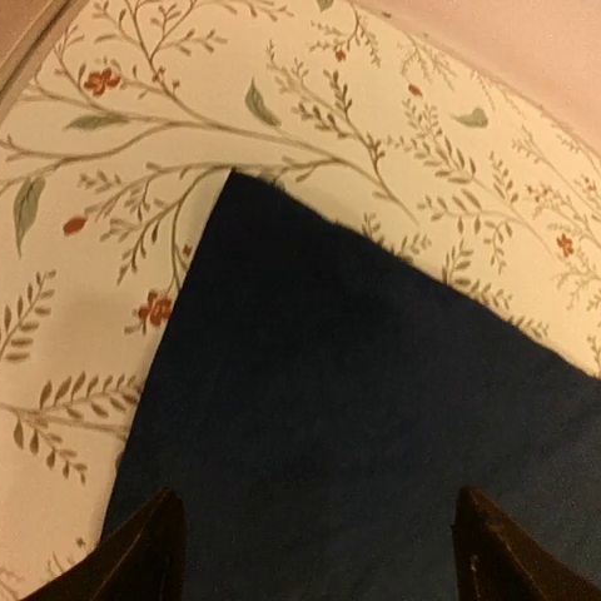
The horizontal and vertical correction to target the floral cloth near column 155, row 97 is seven centimetres left and nine centimetres up.
From the end effector fingertips to the navy cloth near column 328, row 391 it is seven centimetres.
Counting only the direction the gripper points, the floral cloth near column 155, row 97 is ahead of the jaw tips by twelve centimetres.
